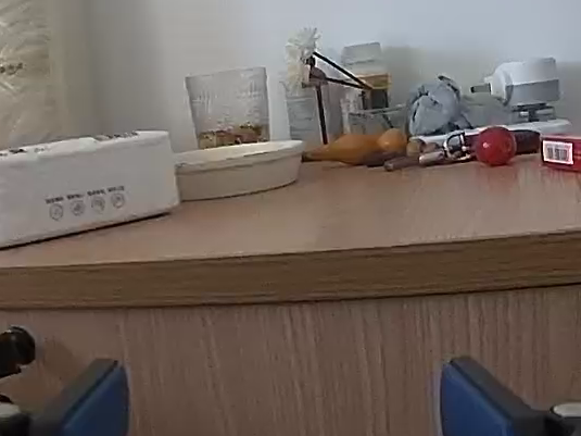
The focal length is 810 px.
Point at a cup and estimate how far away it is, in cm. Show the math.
Location: (230, 104)
Edge pixels: (191, 112), (268, 103)
Size in pixels = sqrt((268 - 191)^2 + (112 - 103)^2) = 78 px
Actual size: about 7.4 cm
Distance from the camera = focal length * actual size / size in pixels = 810 * 7.4 / 78 = 76.8 cm
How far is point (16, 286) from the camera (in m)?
0.431
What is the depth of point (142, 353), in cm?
42.3
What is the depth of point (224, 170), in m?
0.598
